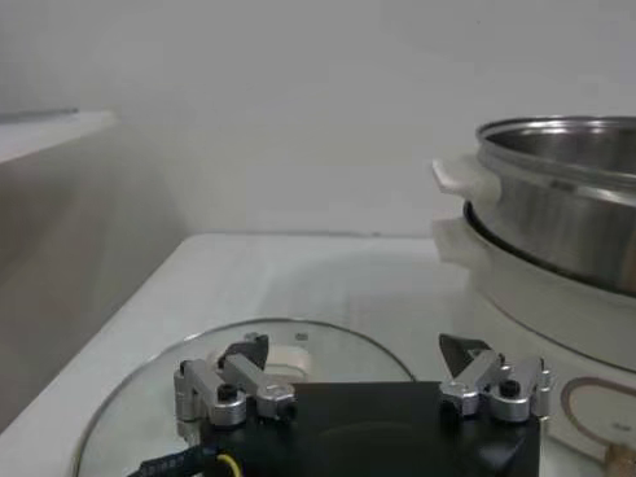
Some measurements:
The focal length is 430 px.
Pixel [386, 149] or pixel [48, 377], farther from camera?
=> pixel [48, 377]
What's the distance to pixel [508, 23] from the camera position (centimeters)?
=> 57.2 centimetres
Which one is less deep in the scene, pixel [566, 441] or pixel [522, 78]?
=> pixel [566, 441]
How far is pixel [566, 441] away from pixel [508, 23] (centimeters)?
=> 52.3 centimetres
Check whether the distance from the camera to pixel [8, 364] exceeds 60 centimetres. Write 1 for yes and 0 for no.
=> 1
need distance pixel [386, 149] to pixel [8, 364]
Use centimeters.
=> 88.1 centimetres
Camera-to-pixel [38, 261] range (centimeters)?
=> 79.0 centimetres
